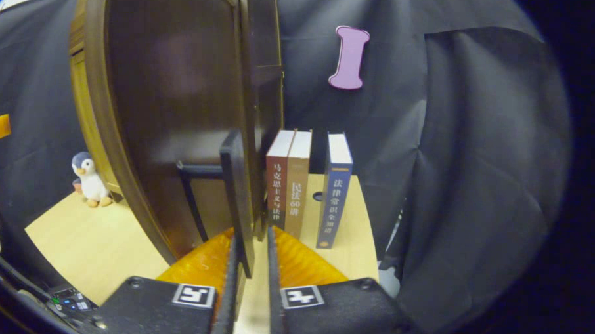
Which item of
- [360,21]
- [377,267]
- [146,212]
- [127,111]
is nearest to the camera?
[127,111]

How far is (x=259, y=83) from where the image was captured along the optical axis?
0.330 metres

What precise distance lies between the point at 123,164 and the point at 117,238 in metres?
0.611

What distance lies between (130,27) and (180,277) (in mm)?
134

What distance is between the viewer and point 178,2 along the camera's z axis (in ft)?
0.254

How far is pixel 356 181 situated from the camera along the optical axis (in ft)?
2.503

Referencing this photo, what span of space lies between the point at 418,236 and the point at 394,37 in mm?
980

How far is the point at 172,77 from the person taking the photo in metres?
0.096

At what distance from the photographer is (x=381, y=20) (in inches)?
23.64

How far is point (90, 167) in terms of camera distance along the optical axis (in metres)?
0.461

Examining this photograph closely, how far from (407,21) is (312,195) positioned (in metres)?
0.895

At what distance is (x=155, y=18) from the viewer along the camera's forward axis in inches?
2.45

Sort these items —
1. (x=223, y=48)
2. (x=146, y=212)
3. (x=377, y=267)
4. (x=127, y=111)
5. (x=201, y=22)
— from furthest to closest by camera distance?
(x=377, y=267) → (x=223, y=48) → (x=201, y=22) → (x=146, y=212) → (x=127, y=111)

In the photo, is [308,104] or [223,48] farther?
[308,104]

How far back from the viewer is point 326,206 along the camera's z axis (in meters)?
0.409

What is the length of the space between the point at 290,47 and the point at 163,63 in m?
0.758

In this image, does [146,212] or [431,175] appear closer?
[146,212]

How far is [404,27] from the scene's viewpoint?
596 millimetres

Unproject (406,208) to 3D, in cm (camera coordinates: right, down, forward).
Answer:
(57.7, 25.0, 96.7)

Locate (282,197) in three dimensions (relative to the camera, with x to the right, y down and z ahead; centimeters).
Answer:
(-3.1, 7.3, 43.2)

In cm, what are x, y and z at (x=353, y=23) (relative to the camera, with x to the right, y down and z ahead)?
(26.1, -62.0, 62.4)

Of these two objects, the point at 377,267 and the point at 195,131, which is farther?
the point at 377,267

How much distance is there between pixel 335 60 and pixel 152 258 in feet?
3.151
